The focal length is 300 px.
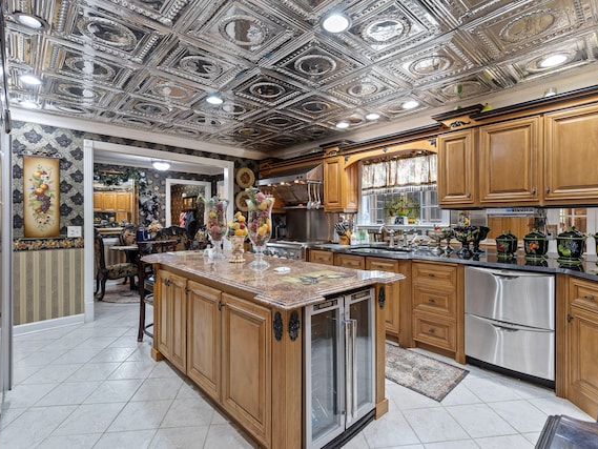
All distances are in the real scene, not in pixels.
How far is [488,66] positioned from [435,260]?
5.98ft

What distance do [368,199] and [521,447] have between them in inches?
134

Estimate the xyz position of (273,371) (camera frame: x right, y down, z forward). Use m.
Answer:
(-0.12, 0.74, 1.53)

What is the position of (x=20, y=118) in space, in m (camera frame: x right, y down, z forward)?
(-3.41, -1.30, 3.86)

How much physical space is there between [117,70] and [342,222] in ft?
10.8

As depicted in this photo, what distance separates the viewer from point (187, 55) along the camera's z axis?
257 cm

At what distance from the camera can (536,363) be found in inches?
90.5

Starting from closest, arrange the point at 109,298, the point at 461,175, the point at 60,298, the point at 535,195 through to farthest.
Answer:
the point at 535,195, the point at 461,175, the point at 60,298, the point at 109,298

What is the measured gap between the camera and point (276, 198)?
18.6 ft

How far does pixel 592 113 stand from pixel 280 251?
3938mm

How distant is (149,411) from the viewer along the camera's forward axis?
84.4 inches

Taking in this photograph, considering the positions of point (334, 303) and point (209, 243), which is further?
point (209, 243)

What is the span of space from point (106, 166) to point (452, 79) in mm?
8013

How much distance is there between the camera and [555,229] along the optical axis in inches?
114

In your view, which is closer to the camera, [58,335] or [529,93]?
[529,93]

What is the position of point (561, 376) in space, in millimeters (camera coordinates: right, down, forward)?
(1967, 1140, 2180)

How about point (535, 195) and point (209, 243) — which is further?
point (209, 243)

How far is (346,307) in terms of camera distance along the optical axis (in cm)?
175

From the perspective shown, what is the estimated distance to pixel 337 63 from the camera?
2668mm

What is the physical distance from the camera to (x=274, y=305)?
4.39 feet

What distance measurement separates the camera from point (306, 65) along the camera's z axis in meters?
2.72

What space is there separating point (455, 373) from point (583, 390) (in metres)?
0.84

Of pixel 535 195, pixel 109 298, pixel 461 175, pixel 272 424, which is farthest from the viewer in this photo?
pixel 109 298
